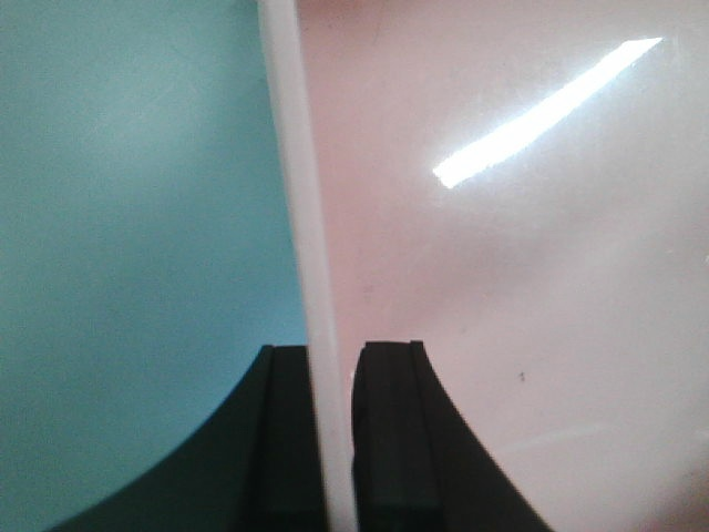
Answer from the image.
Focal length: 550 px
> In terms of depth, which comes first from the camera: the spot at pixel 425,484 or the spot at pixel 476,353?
the spot at pixel 425,484
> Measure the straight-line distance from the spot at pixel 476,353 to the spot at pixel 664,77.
12.1 cm
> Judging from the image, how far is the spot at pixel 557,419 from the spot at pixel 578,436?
1.1 cm
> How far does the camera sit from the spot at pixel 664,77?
19.9 cm
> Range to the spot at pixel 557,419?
21.0 cm
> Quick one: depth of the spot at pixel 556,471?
21.1 cm
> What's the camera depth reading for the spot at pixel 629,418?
20.8 cm
